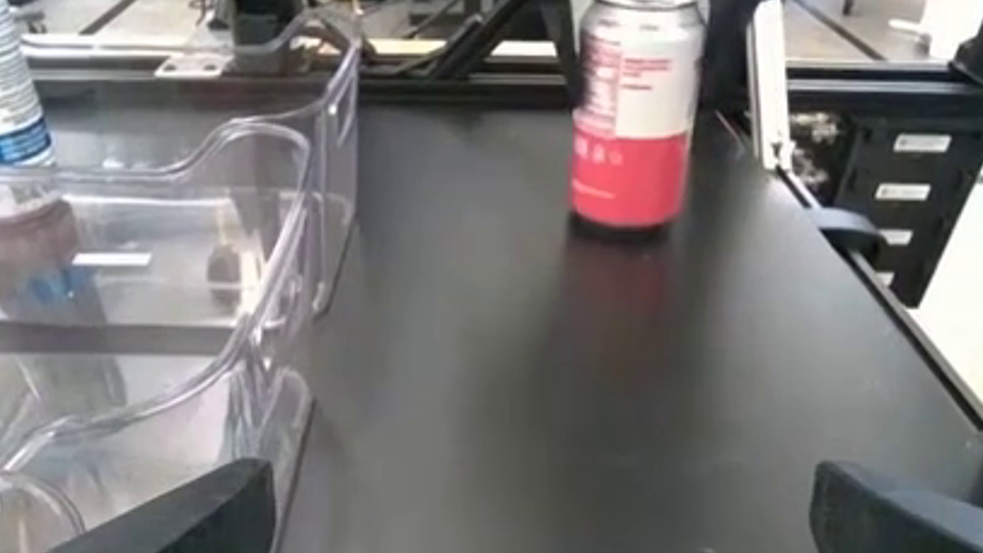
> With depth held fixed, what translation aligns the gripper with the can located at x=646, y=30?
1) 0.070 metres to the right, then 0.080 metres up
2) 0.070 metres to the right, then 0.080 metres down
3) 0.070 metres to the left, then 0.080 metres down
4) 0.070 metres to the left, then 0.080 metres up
1
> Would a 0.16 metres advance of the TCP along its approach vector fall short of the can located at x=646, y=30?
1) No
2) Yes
2
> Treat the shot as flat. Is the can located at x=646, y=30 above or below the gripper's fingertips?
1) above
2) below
1
